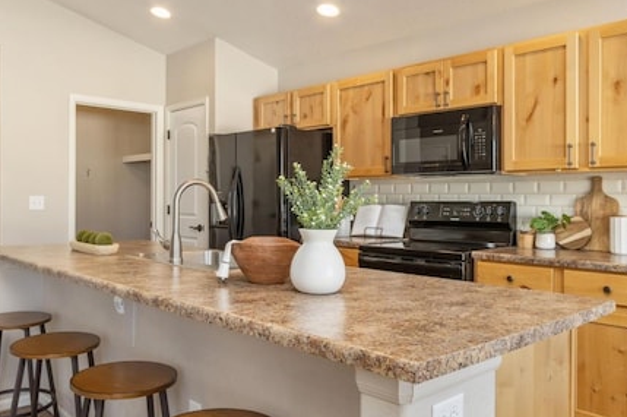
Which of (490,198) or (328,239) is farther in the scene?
(490,198)

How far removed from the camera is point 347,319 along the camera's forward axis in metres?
1.24

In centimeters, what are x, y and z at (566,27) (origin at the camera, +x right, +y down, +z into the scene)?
(145, -105, 334)

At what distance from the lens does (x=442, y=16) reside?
3757 millimetres

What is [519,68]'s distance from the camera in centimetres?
326

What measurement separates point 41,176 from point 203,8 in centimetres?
195

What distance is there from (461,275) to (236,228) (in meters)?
1.84

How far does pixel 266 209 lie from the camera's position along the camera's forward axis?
13.6ft

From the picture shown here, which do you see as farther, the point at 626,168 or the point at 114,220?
the point at 114,220

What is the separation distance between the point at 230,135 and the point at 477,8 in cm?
199

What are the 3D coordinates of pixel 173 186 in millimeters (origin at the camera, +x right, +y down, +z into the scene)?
(-1316, -205, 5180)

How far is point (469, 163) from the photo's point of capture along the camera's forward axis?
11.3 feet

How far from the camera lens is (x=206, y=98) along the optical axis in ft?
15.4

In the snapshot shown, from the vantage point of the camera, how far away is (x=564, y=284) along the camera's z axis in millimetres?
2849

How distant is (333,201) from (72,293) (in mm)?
1829

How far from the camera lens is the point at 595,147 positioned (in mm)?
2991

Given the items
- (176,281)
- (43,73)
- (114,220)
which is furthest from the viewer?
(114,220)

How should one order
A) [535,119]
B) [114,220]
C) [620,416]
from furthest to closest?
1. [114,220]
2. [535,119]
3. [620,416]

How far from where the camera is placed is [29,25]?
176 inches

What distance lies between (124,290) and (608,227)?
8.80 ft

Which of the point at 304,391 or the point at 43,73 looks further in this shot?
the point at 43,73

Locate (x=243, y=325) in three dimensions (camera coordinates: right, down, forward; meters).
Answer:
(-0.16, 0.26, 1.23)

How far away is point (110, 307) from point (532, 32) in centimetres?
287
